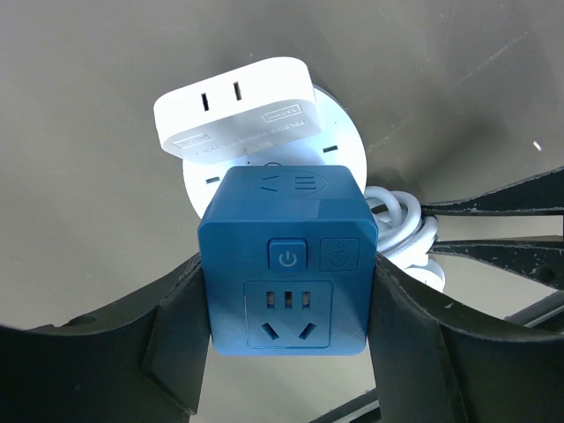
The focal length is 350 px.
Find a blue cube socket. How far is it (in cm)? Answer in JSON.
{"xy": [288, 233], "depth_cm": 11.0}
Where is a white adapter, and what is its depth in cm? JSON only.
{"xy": [256, 107], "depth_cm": 12.5}
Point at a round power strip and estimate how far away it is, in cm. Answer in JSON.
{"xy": [337, 145], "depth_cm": 18.0}
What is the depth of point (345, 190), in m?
0.129
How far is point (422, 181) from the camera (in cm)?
22.3
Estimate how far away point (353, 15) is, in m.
0.182
